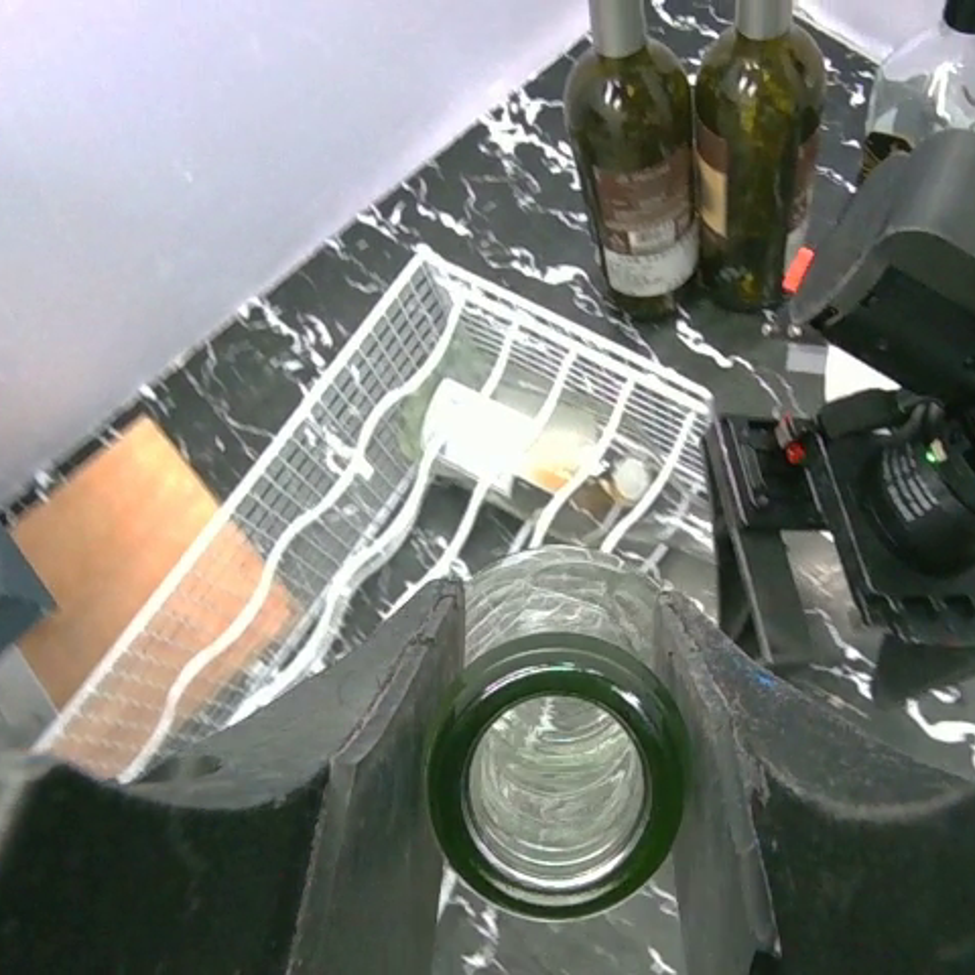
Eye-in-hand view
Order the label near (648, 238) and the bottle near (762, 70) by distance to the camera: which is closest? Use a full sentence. Of the label near (648, 238) and the bottle near (762, 70), the one in front from the camera's view is the bottle.
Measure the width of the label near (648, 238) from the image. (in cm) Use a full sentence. Edge to edge, the label near (648, 238) spans 6.2 centimetres.
